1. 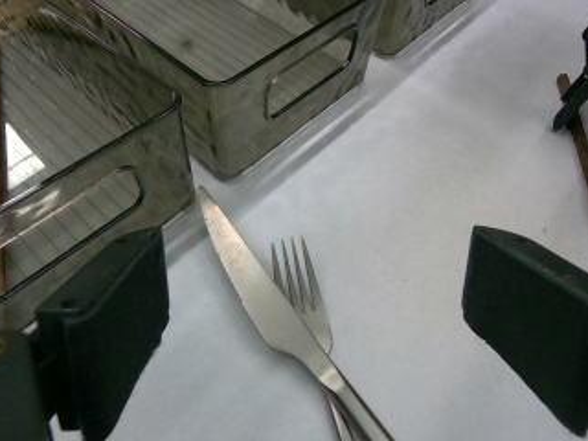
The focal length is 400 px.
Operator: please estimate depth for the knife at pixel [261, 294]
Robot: 0.198 m
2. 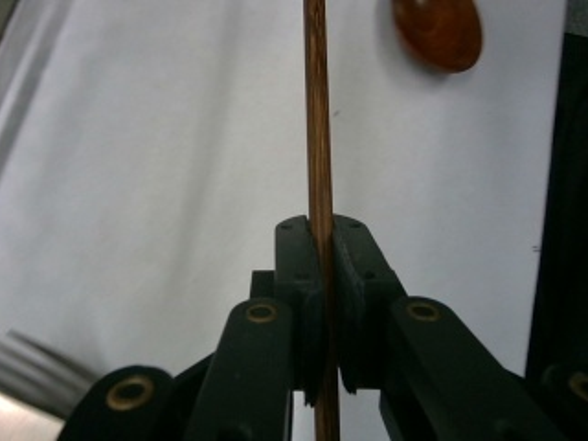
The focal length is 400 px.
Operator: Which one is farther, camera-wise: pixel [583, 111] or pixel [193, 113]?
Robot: pixel [583, 111]
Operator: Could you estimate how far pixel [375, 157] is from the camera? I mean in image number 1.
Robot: 0.273 m
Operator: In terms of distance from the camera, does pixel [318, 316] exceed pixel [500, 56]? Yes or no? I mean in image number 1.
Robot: no
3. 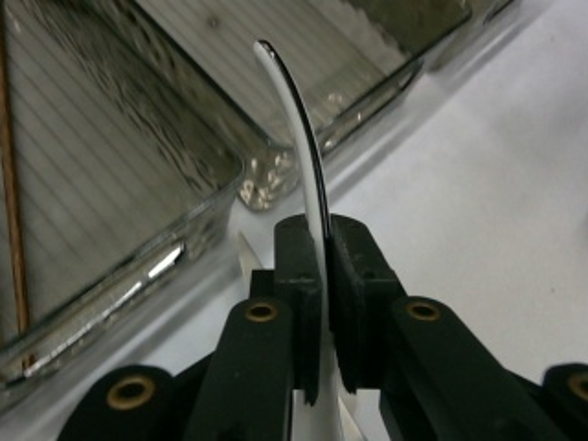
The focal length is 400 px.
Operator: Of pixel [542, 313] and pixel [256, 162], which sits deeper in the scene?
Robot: pixel [542, 313]
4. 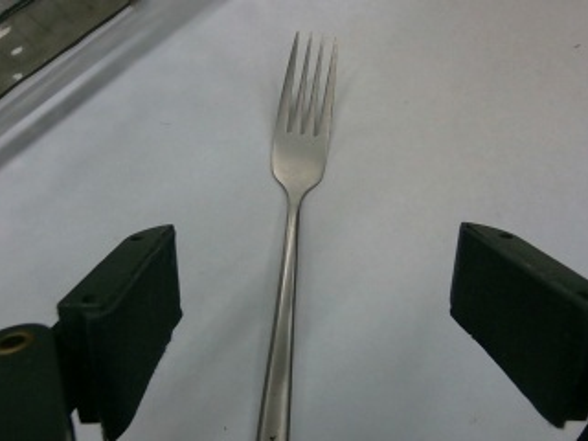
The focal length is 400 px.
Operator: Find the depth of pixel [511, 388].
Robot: 0.161 m
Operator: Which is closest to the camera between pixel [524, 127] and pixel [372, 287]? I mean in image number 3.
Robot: pixel [372, 287]
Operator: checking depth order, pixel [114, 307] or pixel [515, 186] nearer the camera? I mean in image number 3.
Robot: pixel [114, 307]
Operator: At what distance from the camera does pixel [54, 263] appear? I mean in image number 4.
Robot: 0.154 m
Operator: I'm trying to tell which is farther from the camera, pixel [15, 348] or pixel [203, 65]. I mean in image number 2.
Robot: pixel [203, 65]
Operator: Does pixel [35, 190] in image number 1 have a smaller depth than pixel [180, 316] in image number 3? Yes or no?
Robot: yes
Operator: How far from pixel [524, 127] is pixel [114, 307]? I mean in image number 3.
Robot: 0.309 m
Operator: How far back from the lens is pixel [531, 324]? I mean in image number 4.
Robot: 0.075 m
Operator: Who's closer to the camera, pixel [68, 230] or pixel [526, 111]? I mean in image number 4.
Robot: pixel [68, 230]
